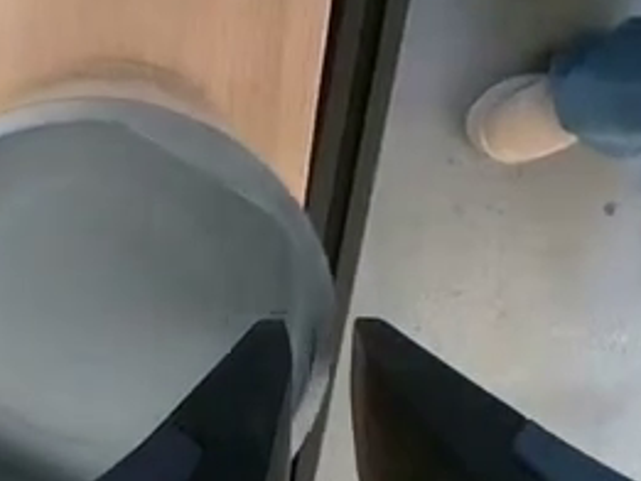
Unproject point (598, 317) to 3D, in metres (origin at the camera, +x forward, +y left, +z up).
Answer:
(1.294, -0.428, -0.120)

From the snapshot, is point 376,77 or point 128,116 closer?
point 128,116

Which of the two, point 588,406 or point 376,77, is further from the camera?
point 588,406

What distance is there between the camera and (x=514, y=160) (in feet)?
3.699

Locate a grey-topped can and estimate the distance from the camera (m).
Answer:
(79, 295), 0.135 m

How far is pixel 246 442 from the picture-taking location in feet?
0.227

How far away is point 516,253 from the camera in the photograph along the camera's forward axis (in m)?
1.235

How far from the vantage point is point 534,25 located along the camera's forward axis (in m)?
1.141

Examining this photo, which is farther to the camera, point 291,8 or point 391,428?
point 291,8

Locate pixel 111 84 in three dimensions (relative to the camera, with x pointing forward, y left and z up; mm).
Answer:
(175, 47, 35)

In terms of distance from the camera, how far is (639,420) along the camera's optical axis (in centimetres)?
136.1

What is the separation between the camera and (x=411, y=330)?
4.035 feet

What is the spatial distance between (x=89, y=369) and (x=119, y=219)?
27mm

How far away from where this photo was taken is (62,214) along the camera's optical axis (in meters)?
0.133

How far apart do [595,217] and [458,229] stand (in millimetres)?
217

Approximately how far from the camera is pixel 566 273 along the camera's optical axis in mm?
1261

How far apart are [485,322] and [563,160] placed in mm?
270

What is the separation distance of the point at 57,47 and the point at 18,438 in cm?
8.8
